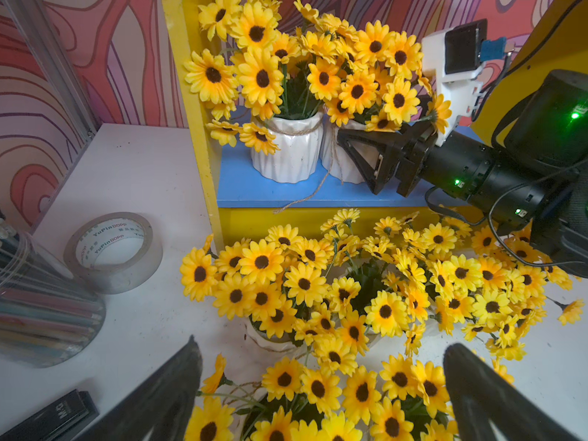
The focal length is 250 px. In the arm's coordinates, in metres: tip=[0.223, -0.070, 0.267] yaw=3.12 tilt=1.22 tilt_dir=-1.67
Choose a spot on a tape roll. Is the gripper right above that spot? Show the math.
Tape roll: pixel (114, 248)
Going straight down, the gripper lands at: (285, 407)
Error right in the image ≈ -0.260 m
Error up in the image ≈ 0.190 m
Image right, in the arm's axes = (cos(yaw), sin(yaw)) = (cos(3.12), sin(3.12)) = (-1.000, 0.022)
Image up, in the arm's axes = (-sin(yaw), cos(yaw)) = (-0.022, -1.000)
Move = error right × image right + error up × image up = -0.260 × (-1.000, 0.022) + 0.190 × (-0.022, -1.000) = (0.256, -0.196) m
New position = tip + move = (0.223, -0.070) + (0.256, -0.196) = (0.479, -0.266) m
Distance to move = √(0.256² + (-0.196)²) = 0.322 m
Lined up (within 0.02 m)? 0.322 ≥ 0.02, so no
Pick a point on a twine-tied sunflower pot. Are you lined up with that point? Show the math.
Twine-tied sunflower pot: pixel (288, 166)
Going straight down, the gripper lands at: (285, 407)
Error right in the image ≈ -0.021 m
Error up in the image ≈ 0.214 m
Image right, in the arm's axes = (cos(yaw), sin(yaw)) = (cos(3.12), sin(3.12)) = (-1.000, 0.022)
Image up, in the arm's axes = (-sin(yaw), cos(yaw)) = (-0.022, -1.000)
Move = error right × image right + error up × image up = -0.021 × (-1.000, 0.022) + 0.214 × (-0.022, -1.000) = (0.016, -0.214) m
New position = tip + move = (0.223, -0.070) + (0.016, -0.214) = (0.239, -0.284) m
Distance to move = √(0.016² + (-0.214)²) = 0.215 m
Lined up (within 0.02 m)? 0.215 ≥ 0.02, so no
